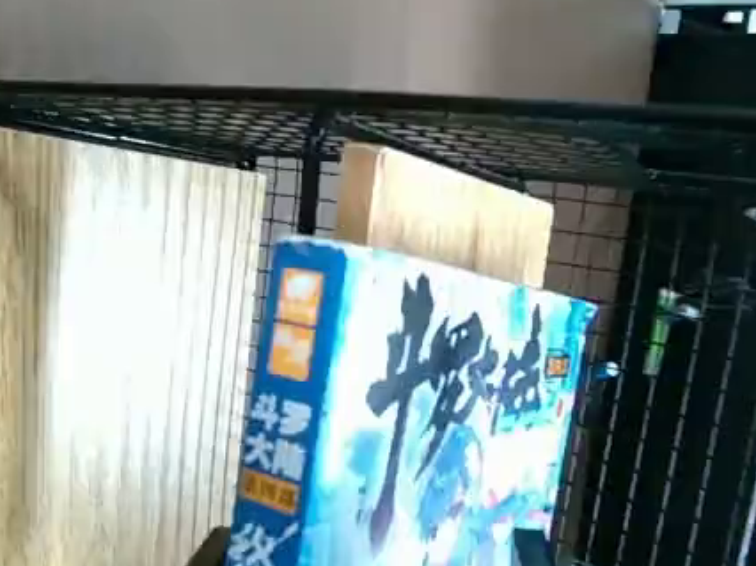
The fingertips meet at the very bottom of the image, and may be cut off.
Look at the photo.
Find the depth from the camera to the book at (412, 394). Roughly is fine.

approximately 6 in

